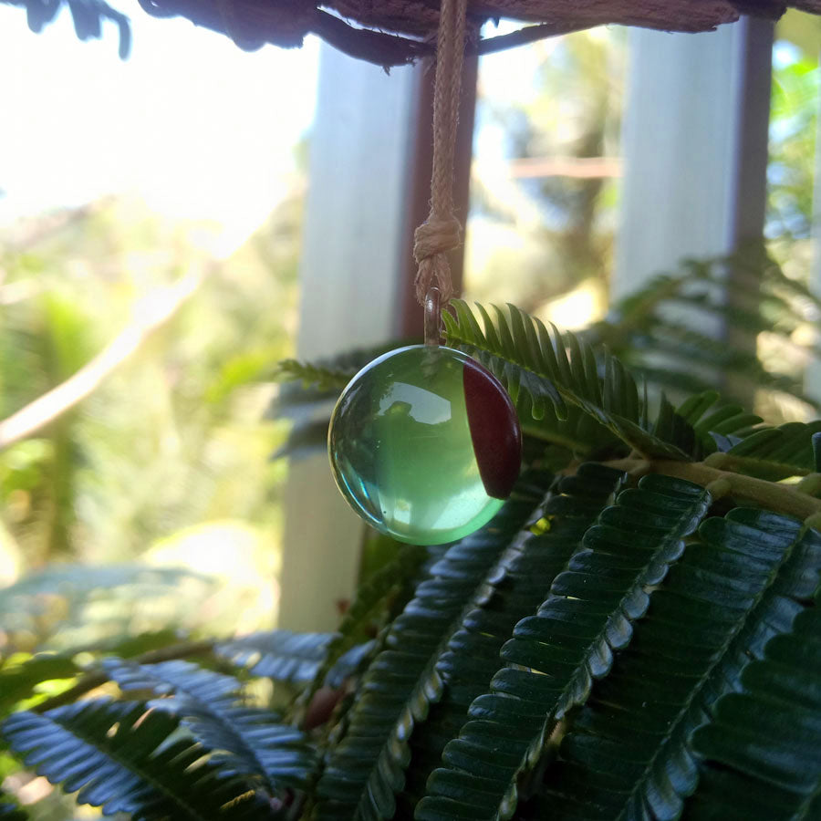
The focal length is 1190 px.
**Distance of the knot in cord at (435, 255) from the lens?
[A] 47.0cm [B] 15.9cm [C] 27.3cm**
B

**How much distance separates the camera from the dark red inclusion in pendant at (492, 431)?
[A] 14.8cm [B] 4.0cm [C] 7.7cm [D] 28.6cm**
A

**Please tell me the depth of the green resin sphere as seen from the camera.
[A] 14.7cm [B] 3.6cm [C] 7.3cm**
A

